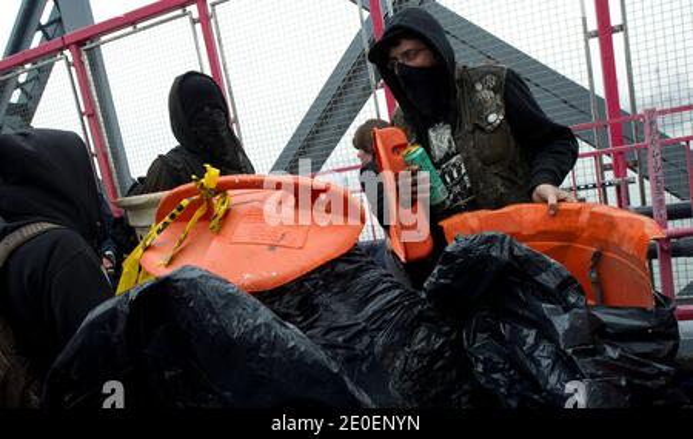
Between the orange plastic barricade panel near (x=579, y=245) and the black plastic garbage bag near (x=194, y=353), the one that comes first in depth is the black plastic garbage bag.
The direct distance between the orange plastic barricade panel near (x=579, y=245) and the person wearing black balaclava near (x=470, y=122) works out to 0.59 m.
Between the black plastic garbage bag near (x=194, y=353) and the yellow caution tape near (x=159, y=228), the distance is 0.65 m.
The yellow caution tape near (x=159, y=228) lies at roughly 2.39 m from the camera.
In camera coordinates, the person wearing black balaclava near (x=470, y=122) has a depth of 2.74 m.
